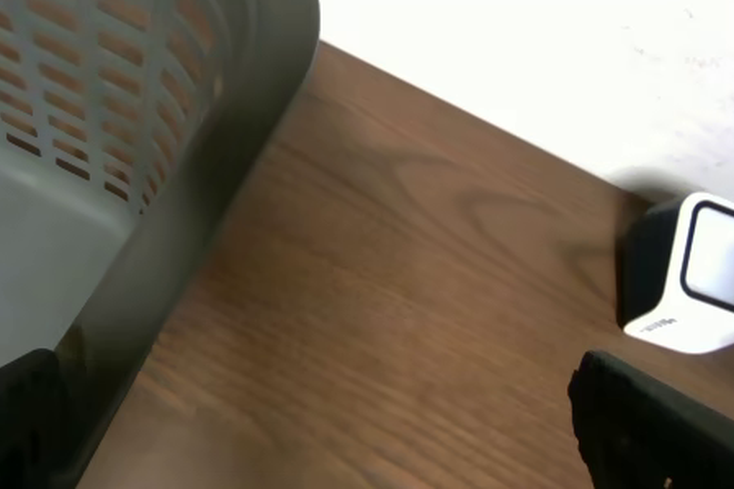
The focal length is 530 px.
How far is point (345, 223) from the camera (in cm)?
44.9
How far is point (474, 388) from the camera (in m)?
0.42
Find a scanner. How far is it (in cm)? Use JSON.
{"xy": [700, 269], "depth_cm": 43.6}
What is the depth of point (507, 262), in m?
0.47
